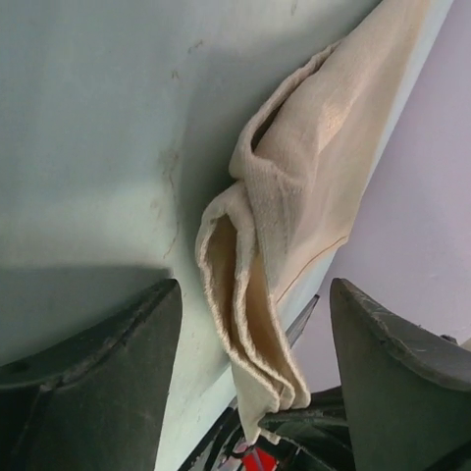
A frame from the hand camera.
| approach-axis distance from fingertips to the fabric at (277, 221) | 0.7 cm |
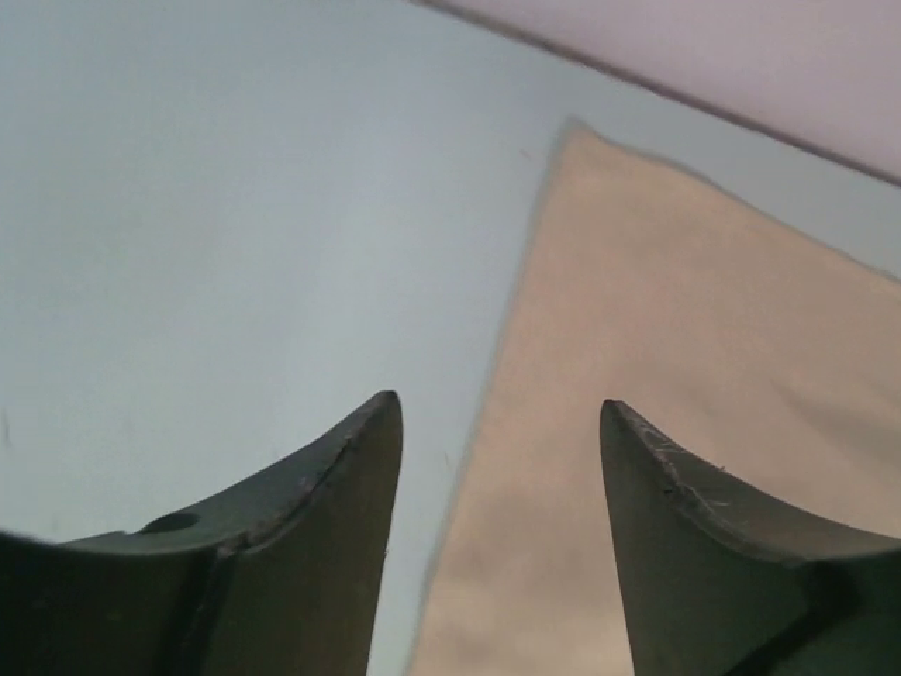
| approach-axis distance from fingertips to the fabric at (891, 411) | 10.2 cm |
